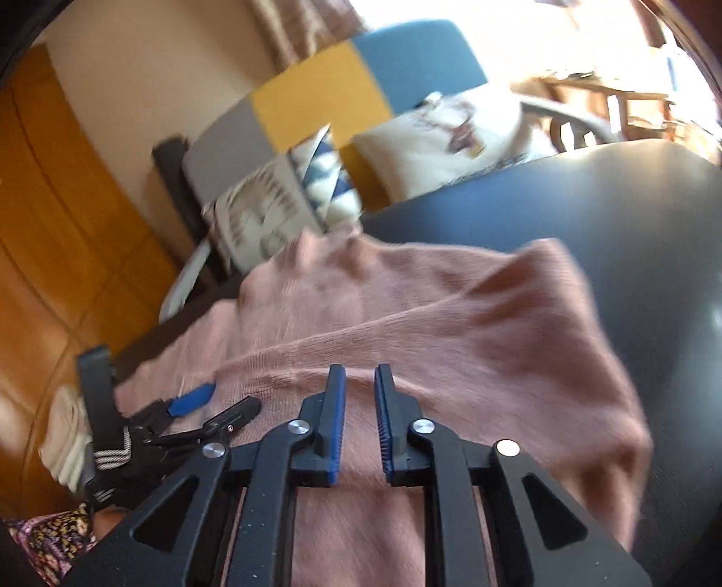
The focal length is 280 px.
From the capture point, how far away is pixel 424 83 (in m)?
0.620

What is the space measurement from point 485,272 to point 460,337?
62 millimetres

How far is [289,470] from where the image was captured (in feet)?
0.194

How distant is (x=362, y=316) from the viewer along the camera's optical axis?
0.754 feet

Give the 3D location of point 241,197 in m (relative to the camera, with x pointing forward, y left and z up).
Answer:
(0.749, 0.349, 0.311)

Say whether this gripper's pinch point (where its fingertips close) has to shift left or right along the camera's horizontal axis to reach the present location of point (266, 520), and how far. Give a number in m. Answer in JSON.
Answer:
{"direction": "left", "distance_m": 0.019}

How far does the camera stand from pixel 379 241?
31.8cm

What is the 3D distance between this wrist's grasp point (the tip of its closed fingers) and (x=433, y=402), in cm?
5.3

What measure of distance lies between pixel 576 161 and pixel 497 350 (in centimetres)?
32.7

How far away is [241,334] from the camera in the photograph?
290 mm

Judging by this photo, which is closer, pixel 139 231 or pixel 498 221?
pixel 498 221

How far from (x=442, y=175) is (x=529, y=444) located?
24.72 inches

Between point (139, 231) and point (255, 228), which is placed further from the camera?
point (139, 231)

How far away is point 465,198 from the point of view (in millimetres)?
303

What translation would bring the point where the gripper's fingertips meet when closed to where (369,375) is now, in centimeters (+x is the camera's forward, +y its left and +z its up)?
(4.9, -0.7, -1.3)

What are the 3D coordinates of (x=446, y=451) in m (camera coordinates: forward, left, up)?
(0.062, -0.024, -0.040)

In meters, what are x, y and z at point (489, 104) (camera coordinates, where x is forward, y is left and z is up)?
(0.550, -0.363, 0.533)

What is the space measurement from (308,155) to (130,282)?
0.975 metres

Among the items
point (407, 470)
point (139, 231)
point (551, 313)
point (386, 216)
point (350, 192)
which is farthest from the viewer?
point (139, 231)

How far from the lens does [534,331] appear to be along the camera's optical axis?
5.41 inches

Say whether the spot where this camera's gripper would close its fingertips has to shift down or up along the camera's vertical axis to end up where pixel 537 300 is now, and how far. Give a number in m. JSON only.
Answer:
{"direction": "up", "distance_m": 0.036}

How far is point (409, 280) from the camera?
234mm

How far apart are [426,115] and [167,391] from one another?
80.2cm

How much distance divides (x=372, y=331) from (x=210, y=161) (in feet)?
3.020

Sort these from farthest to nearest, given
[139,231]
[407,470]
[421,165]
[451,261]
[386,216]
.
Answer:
1. [139,231]
2. [421,165]
3. [386,216]
4. [451,261]
5. [407,470]

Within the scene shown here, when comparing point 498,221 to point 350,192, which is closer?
point 498,221

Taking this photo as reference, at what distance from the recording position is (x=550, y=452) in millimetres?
99
